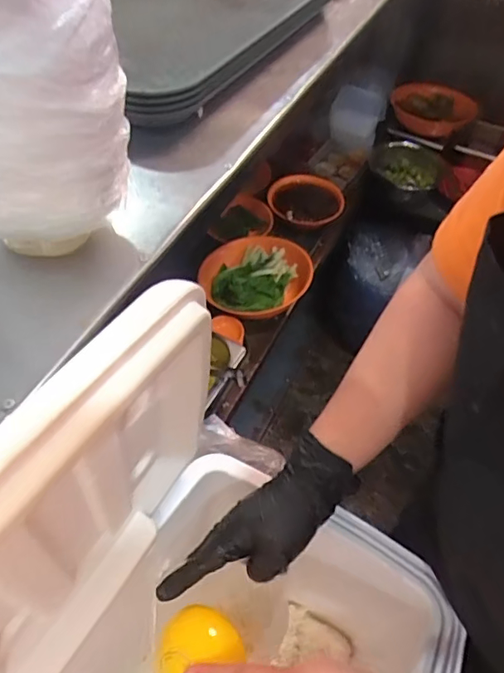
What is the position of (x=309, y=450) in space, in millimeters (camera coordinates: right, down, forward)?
(48, 95, 421)

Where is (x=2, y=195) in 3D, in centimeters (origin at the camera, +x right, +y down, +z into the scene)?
(-16.0, -9.0, 32.5)

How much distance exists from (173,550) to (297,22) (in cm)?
63.1

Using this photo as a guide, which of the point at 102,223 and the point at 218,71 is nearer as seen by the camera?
the point at 102,223

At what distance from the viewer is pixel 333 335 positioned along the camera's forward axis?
1567 mm

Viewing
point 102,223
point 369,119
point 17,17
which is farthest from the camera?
point 369,119

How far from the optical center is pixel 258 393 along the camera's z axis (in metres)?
1.449

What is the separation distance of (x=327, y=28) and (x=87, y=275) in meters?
0.528

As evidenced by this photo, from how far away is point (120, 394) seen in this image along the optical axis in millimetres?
268

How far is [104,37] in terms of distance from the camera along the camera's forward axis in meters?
0.299

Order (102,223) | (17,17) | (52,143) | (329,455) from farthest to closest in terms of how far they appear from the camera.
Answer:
1. (329,455)
2. (102,223)
3. (52,143)
4. (17,17)

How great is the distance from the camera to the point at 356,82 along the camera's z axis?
1207 millimetres

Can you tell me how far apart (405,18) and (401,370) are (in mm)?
1170

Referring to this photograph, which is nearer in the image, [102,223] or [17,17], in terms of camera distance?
[17,17]

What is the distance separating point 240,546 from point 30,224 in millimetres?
300

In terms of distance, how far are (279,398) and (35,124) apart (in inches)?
48.86

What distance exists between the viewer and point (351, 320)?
5.112ft

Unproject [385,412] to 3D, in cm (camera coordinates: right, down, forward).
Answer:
(10.9, 6.2, 41.0)

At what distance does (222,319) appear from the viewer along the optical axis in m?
0.941

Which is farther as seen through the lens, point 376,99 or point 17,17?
point 376,99

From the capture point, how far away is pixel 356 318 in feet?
5.129

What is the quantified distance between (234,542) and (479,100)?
4.286 feet

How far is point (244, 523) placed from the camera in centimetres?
41.9
